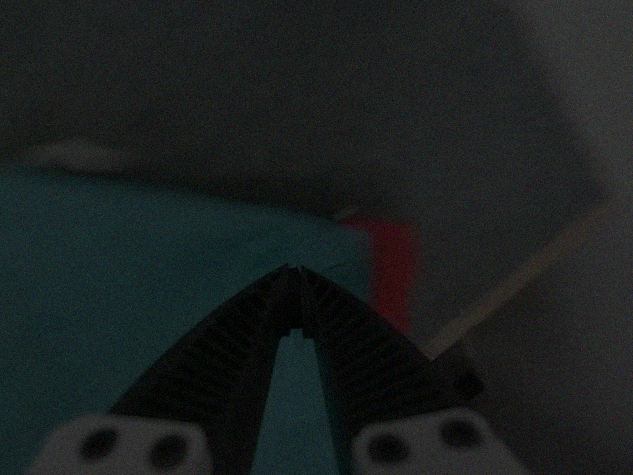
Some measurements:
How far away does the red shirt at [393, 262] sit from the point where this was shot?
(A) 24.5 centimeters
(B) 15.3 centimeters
(A)
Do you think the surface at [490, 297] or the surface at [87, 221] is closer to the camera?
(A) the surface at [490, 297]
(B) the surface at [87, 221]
(B)
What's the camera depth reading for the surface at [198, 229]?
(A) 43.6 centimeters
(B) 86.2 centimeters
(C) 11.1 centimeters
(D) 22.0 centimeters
(D)
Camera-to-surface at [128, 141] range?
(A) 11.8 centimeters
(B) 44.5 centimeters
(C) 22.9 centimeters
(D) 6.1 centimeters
(C)
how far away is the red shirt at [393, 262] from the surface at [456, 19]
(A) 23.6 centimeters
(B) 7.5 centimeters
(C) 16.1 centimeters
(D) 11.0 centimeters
(C)
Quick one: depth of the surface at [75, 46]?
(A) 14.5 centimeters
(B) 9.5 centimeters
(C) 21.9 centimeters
(C)
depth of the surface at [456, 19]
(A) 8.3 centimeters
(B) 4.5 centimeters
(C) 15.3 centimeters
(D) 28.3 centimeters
(D)
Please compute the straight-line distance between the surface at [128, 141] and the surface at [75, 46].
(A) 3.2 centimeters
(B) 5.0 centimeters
(B)
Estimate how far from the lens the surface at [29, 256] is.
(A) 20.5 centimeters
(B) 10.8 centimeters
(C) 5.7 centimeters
(A)
